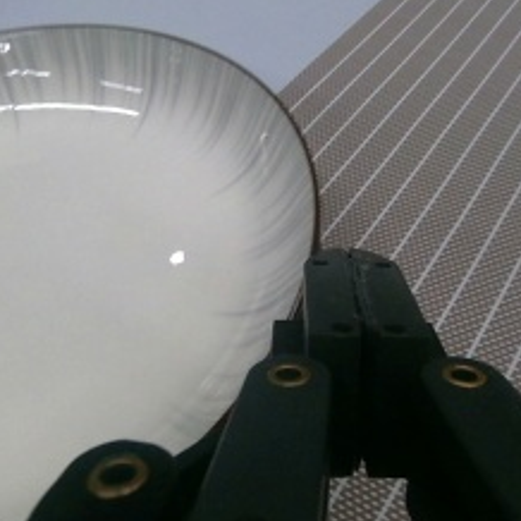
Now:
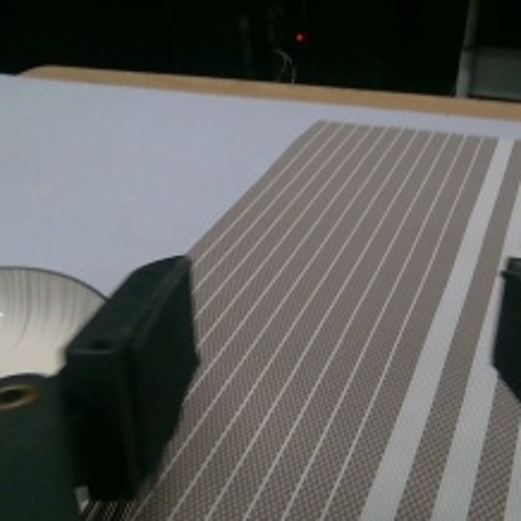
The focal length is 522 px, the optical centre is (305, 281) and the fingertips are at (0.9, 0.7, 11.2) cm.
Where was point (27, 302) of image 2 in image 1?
[151, 75]
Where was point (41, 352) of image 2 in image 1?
[166, 141]
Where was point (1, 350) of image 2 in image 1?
[116, 131]
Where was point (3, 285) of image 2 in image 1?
[122, 50]
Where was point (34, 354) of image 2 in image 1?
[156, 143]
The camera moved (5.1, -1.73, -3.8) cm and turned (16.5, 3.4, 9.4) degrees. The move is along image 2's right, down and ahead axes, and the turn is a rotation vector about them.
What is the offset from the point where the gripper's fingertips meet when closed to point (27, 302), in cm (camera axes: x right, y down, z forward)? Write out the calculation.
Match in image 1: (151, 75)
Lens distortion: small
With the camera's turn undone = (151, 75) rotated by (-16.5, -3.4, -9.4) degrees = (109, 261)
Shift in x = 109 - 27 = 82 px
Pixels from centre = 109 - 305 = -196 px
Depth = (focal length · move right - pixels from centre · move ahead) / shift = (522 · 5.1 - (-196) · (-3.8)) / 82 = (2662.2 - 744.8) / 82 = 1917.4 / 82 = 23.4 cm
Right of the camera = (x - centre x) · depth / focal length = (27 - 305) · 23.4 / 522 = -12.5 cm
Down from the camera = (y - centre y) · depth / focal length = (302 - 281) · 23.4 / 522 = 0.9 cm
From the fingertips = (right, down, depth) - fingertips = (-12.5, 0.9, 23.4) - (0.9, 0.7, 11.2) = (-13.4, 0.2, 12.2) cm
Between the fingers? no
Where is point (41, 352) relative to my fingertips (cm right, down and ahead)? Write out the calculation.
Match in image 1: (166, 141)
Lens distortion: small
With the camera's turn undone = (166, 141) rotated by (-16.5, -3.4, -9.4) degrees = (128, 319)
Shift in x = 128 - 41 = 87 px
Pixels from centre = 128 - 305 = -177 px
Depth = (focal length · move right - pixels from centre · move ahead) / shift = (522 · 5.1 - (-177) · (-3.8)) / 87 = (2662.2 - 672.6) / 87 = 1989.6 / 87 = 22.9 cm
Right of the camera = (x - centre x) · depth / focal length = (41 - 305) · 22.9 / 522 = -11.6 cm
Down from the camera = (y - centre y) · depth / focal length = (352 - 281) · 22.9 / 522 = 3.1 cm
From the fingertips = (right, down, depth) - fingertips = (-11.6, 3.1, 22.9) - (0.9, 0.7, 11.2) = (-12.5, 2.4, 11.7) cm
Between the fingers? no
